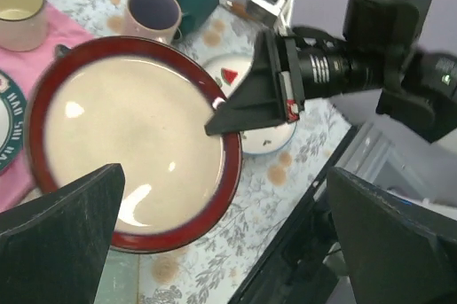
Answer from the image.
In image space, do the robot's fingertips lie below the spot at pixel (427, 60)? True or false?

true

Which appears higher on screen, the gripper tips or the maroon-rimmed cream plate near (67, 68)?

the maroon-rimmed cream plate near (67, 68)

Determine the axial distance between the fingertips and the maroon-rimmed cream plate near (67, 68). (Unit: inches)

5.9 inches

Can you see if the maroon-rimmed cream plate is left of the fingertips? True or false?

true

